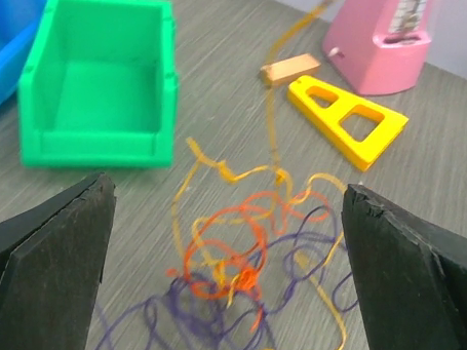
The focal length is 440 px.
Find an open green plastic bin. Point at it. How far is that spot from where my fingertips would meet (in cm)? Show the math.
Where the fingertips would meet: pixel (227, 193), depth ≈ 14.9 cm
Open green plastic bin: pixel (100, 86), depth ≈ 47.1 cm
Forward = object depth − fingertip depth = 47.1 − 14.9 = 32.2 cm
Right of the fingertips ≈ -14.2 cm
Down from the fingertips ≈ -7.4 cm
Straight-line distance = √(forward² + right² + down²) = √(32.2² + (-14.2)² + (-7.4)²) = 36.0 cm
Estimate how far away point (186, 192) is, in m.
0.395
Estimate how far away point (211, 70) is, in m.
0.523
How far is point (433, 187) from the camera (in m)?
0.449
